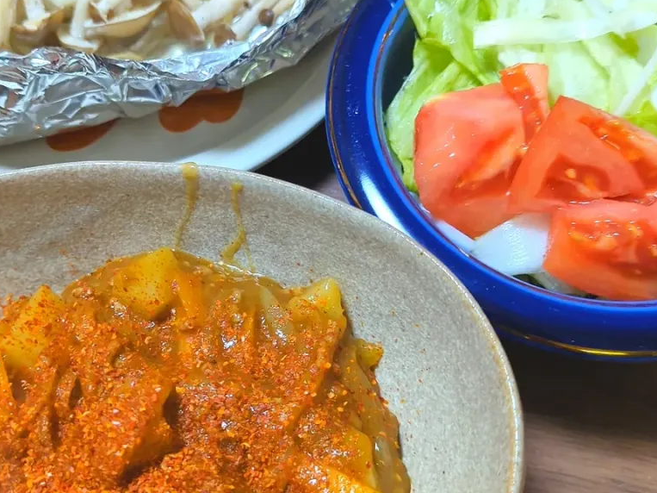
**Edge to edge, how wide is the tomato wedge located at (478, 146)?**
Approximately 1.2 inches.

